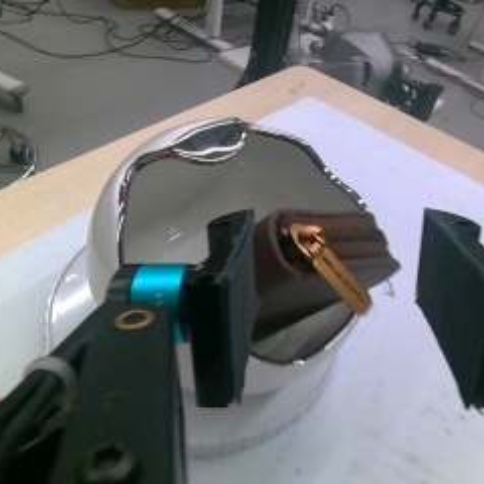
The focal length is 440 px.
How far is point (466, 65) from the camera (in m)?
2.492
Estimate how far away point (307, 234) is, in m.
0.141
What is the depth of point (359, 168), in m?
0.424
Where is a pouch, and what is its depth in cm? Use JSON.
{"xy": [295, 293], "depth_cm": 14.6}
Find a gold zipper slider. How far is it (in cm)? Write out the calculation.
Position in the image: (307, 234)
Edge pixels: (297, 224), (366, 310)
Size in pixels = √((366 - 297)² + (310 - 224)²) = 110 px
Real size ≈ 3.5 cm
Depth = focal length × real size / size in pixels = 440 × 3.5 / 110 = 14.0 cm
